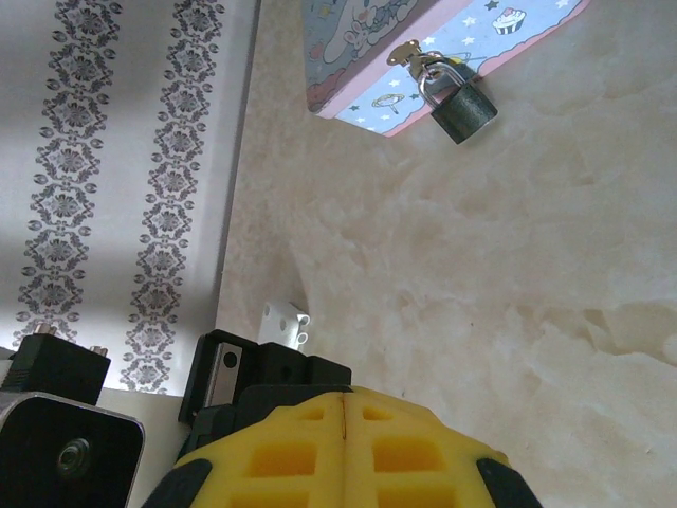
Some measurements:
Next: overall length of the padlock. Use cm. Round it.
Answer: approximately 5 centimetres
